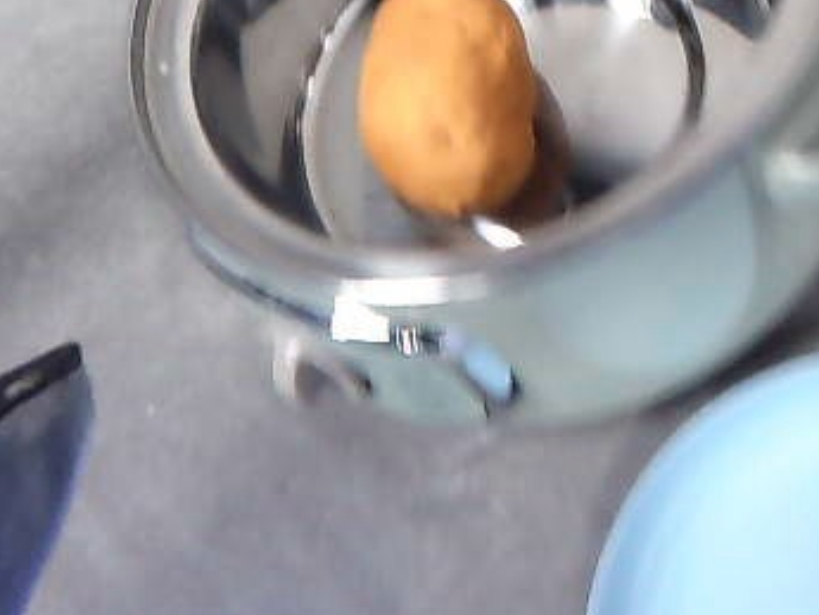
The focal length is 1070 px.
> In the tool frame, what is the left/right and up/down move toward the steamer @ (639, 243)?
1.8 inches right, 1.9 inches down
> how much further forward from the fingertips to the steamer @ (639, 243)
5.6 inches
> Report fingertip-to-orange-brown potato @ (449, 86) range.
9.1 inches
